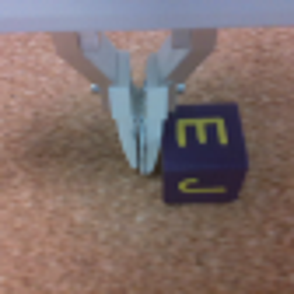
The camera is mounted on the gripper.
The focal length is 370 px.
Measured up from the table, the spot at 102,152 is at 0.0 cm.
